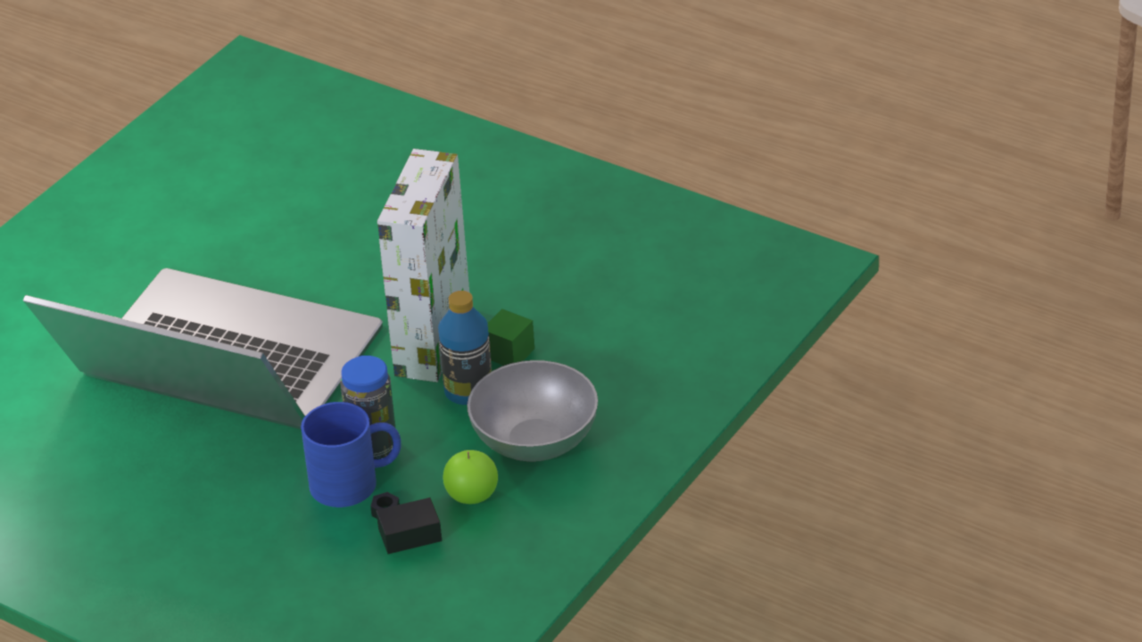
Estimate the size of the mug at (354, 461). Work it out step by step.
True span ≈ 12.4 cm
Endpoints: (346, 402), (360, 502)
Span in the image = √((360 − 346)² + (502 − 402)²) = 101 px
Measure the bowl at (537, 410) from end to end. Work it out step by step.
True span ≈ 16.0 cm
Endpoints: (468, 410), (596, 410)
Span in the image = 596 − 468 = 128 px
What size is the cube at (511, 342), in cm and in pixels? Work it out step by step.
True span ≈ 6.9 cm
Endpoints: (509, 311), (513, 363)
Span in the image = √((513 − 509)² + (363 − 311)²) = 52 px
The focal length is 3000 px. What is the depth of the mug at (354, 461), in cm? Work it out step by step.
Distance from the camera = focal length × true span ÷ span in the image = 3000 × 12.4 ÷ 101 = 368.3 cm
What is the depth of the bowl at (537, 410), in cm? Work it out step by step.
Distance from the camera = focal length × true span ÷ span in the image = 3000 × 16.0 ÷ 128 = 375.0 cm
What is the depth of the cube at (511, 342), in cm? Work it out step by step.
Distance from the camera = focal length × true span ÷ span in the image = 3000 × 6.9 ÷ 52 = 398.1 cm
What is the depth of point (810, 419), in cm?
498.8
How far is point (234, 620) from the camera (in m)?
3.557
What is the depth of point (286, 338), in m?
3.940
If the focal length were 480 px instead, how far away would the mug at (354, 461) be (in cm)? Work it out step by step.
Distance from the camera = focal length × true span ÷ span in the image = 480 × 12.4 ÷ 101 = 58.9 cm
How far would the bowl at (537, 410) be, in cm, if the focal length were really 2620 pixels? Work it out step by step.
Distance from the camera = focal length × true span ÷ span in the image = 2620 × 16.0 ÷ 128 = 327.5 cm
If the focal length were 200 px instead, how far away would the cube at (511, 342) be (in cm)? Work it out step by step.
Distance from the camera = focal length × true span ÷ span in the image = 200 × 6.9 ÷ 52 = 26.5 cm
